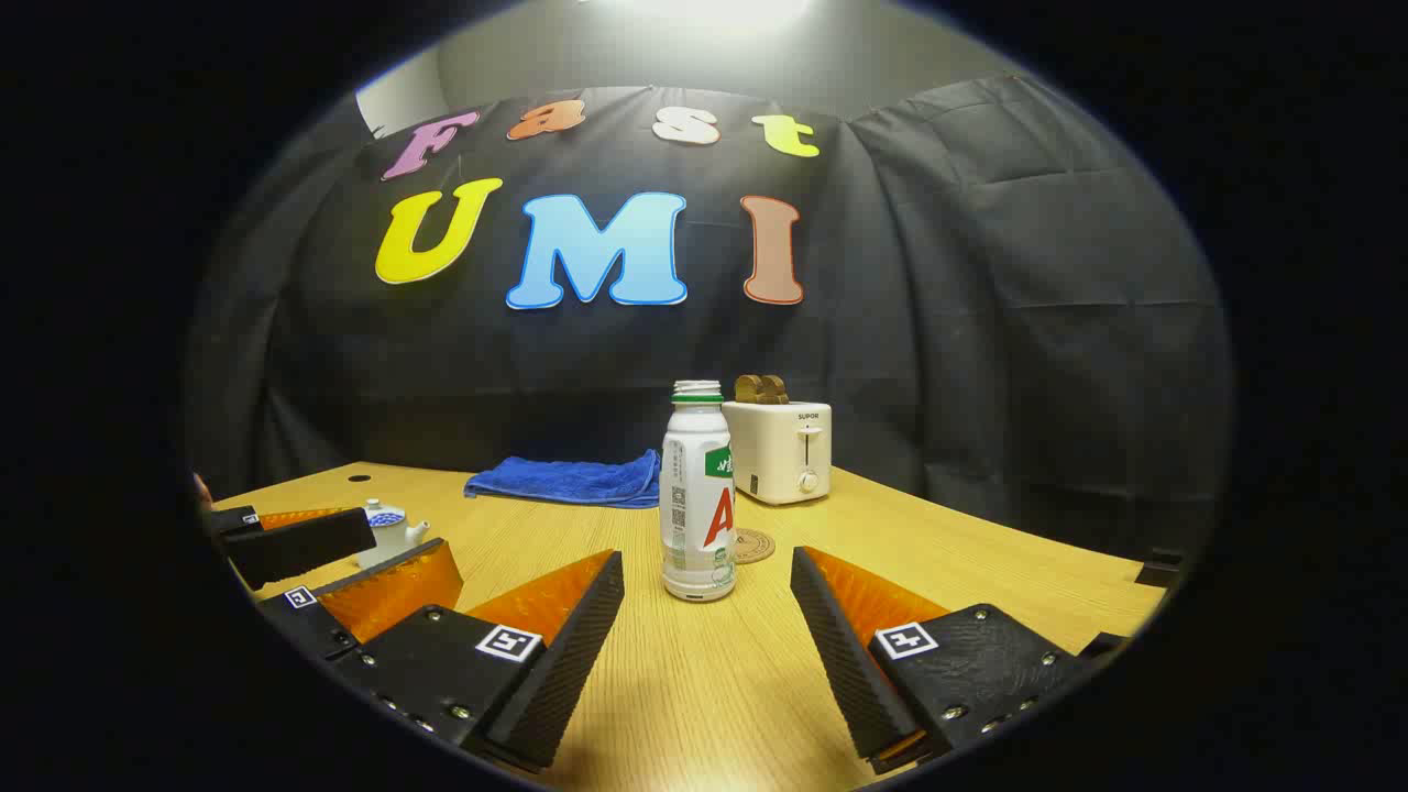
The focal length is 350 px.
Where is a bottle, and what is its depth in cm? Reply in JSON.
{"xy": [696, 460], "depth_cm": 25.2}
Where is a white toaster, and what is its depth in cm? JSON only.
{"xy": [779, 432], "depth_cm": 48.1}
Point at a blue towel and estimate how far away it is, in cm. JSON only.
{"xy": [569, 482], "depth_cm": 52.5}
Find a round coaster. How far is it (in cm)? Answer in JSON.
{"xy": [755, 546], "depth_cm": 34.8}
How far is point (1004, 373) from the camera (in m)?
0.516
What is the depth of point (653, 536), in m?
0.383
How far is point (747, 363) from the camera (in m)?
0.692
